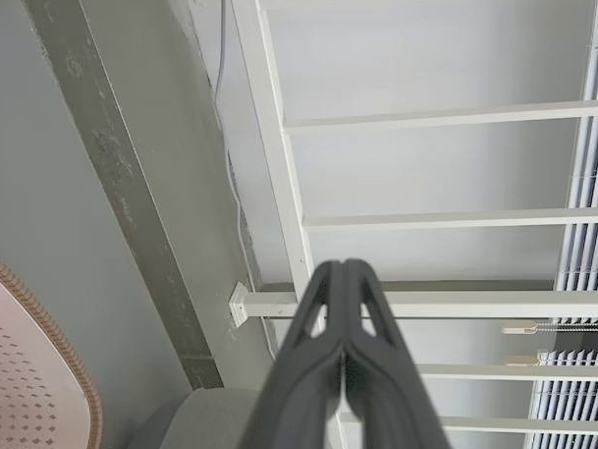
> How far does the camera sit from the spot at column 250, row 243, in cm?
116.6 centimeters
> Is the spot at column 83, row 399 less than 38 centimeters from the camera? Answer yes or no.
No
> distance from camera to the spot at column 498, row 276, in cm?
111.6 centimeters
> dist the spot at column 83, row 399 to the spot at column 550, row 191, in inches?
38.0 inches
